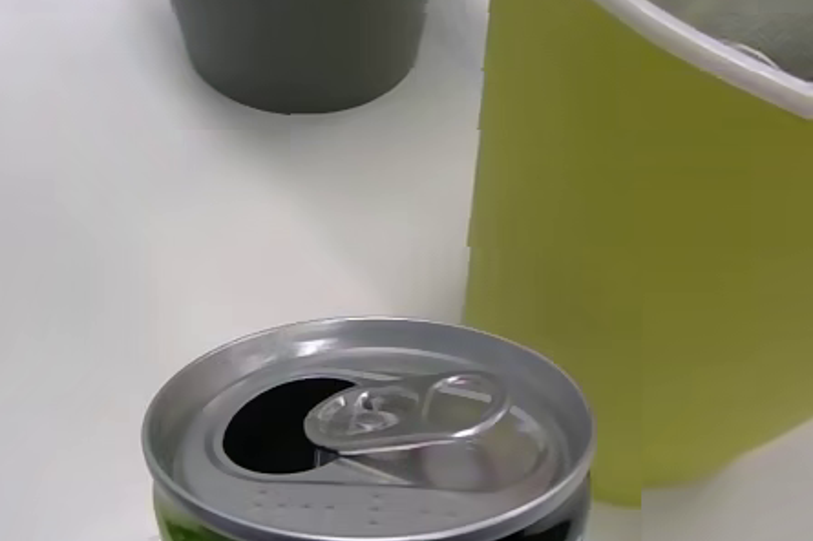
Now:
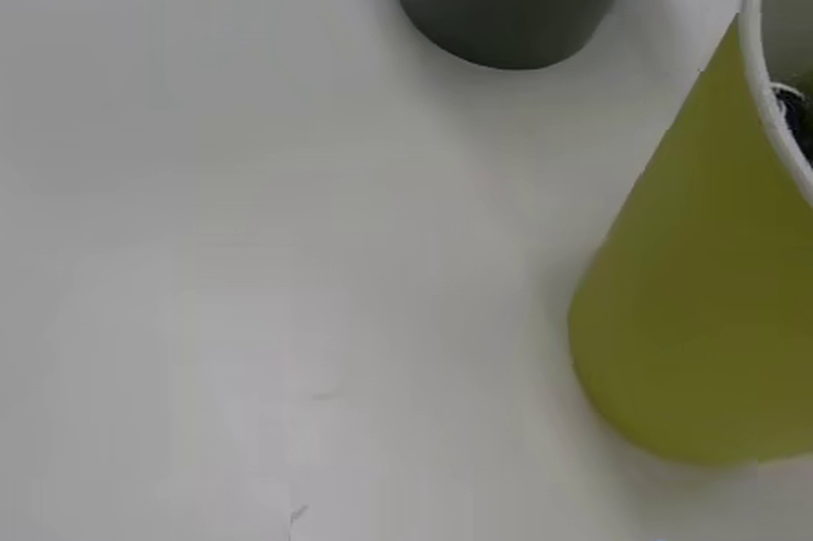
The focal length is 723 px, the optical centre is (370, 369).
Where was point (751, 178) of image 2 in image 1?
[573, 55]
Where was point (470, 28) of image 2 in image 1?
[273, 76]
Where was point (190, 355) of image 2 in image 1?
out of view
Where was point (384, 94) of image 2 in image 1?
[197, 167]
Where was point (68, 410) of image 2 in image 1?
out of view
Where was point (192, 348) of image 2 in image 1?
out of view
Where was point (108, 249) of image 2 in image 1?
out of view
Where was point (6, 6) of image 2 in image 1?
out of view
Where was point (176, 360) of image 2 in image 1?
out of view
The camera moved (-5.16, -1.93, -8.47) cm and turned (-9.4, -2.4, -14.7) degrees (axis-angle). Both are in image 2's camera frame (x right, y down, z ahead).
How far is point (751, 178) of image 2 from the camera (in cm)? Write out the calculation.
Same point in image 1: (573, 55)
Lens distortion: small
Corrected for the turn = (573, 55) rotated by (9.4, 2.4, 14.7) degrees = (722, -28)
Shift in y = -28 - 178 = -206 px
Pixels from centre = -28 - 369 = -397 px
Depth = (focal length * move down - pixels from centre * move ahead) / shift = (723 * (-1.93) - (-397) * (-8.47)) / (-206) = (-1395.39 - 3362.59) / (-206) = -4757.98 / (-206) = 23.1 cm
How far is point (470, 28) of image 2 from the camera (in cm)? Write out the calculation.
Same point in image 1: (273, 76)
Lens distortion: small
Corrected for the turn = (273, 76) rotated by (9.4, 2.4, 14.7) degrees = (396, -84)
Shift in y = -84 - 28 = -112 px
Pixels from centre = -84 - 369 = -453 px
Depth = (focal length * move down - pixels from centre * move ahead) / shift = (723 * (-1.93) - (-453) * (-8.47)) / (-112) = (-1395.39 - 3836.91) / (-112) = -5232.3 / (-112) = 46.7 cm
